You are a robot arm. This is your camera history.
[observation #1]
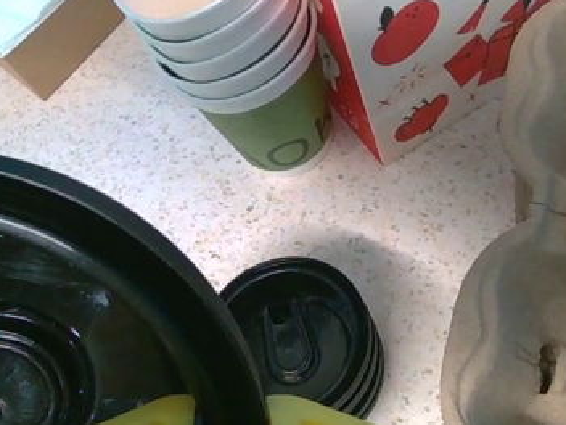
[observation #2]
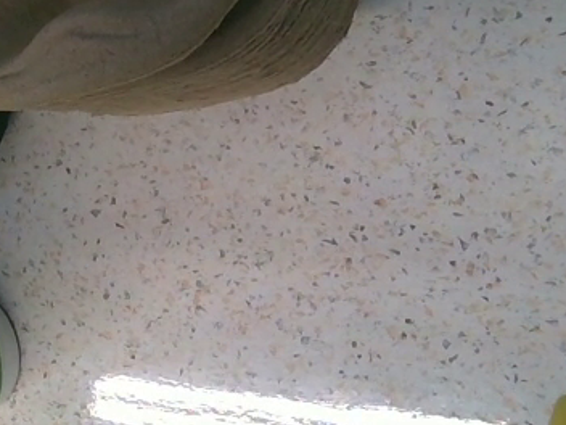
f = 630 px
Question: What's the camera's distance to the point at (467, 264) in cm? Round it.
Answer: 22

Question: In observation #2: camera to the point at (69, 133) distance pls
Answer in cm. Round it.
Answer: 25

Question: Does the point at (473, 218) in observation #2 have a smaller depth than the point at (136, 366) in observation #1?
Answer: No.

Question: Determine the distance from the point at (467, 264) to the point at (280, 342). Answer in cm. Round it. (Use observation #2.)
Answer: 7

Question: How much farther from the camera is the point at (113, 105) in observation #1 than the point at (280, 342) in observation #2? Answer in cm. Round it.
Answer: 26

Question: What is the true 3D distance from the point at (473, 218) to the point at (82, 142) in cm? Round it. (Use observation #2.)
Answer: 15

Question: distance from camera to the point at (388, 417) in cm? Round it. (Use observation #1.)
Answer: 34

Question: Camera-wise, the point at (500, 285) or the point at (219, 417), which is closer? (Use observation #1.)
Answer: point at (219, 417)

